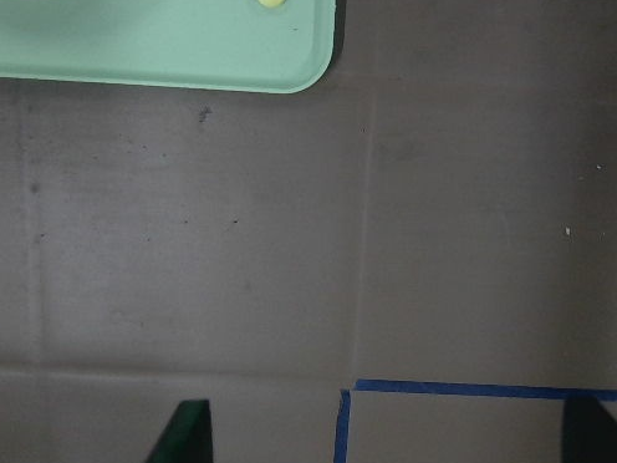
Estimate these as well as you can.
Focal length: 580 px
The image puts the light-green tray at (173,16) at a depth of 397 mm.
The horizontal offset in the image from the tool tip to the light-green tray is 129 mm to the left.
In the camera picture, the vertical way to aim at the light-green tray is up.
